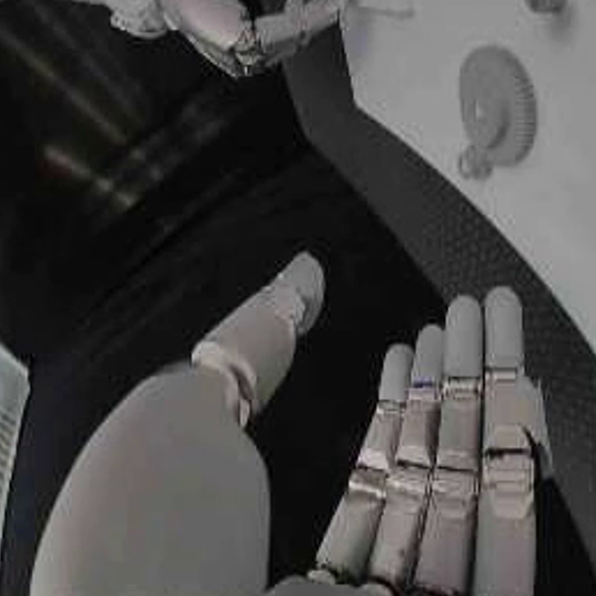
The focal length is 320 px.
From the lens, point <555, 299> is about nineteen centimetres away.
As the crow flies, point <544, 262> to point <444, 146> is thirteen centimetres.
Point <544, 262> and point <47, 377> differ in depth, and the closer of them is point <544, 262>.
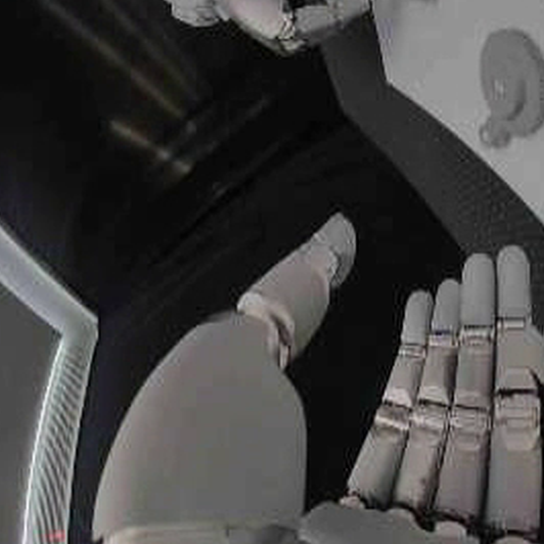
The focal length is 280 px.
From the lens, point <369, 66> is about forty-three centimetres away.
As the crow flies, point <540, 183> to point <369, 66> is thirty-seven centimetres.
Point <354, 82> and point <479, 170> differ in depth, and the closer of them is point <479, 170>.
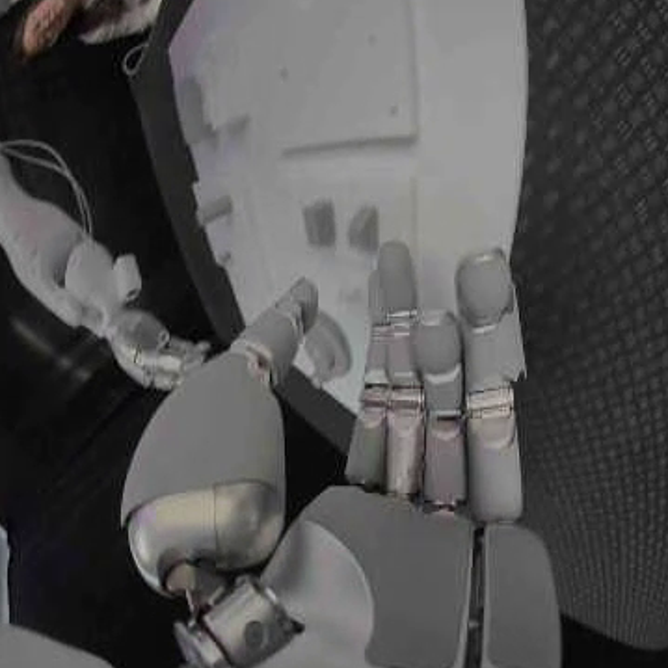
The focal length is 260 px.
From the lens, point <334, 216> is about sixteen centimetres away.
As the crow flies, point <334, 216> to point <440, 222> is seven centimetres.
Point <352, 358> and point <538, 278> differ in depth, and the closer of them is point <538, 278>.
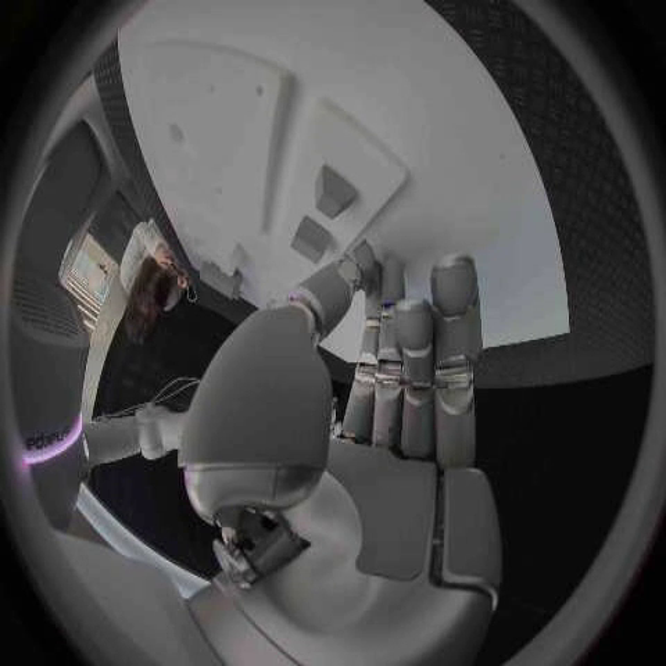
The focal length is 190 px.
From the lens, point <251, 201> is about twelve centimetres away.
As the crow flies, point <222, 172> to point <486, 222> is seventeen centimetres.
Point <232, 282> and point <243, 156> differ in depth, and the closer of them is point <243, 156>.
